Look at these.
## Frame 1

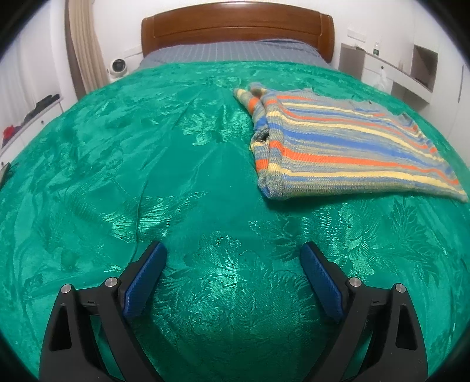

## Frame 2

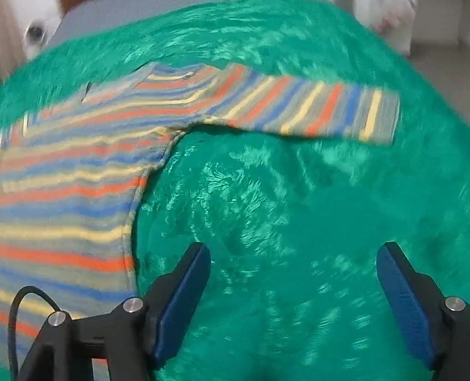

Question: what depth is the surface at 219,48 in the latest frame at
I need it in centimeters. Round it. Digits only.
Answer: 50

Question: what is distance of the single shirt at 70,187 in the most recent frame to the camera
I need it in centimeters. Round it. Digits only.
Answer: 29

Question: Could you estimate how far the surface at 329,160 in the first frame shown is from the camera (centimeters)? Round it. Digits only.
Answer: 12

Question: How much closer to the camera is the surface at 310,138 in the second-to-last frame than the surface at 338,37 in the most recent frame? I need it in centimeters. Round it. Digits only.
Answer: 30

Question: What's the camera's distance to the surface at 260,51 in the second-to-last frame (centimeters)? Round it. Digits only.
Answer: 96

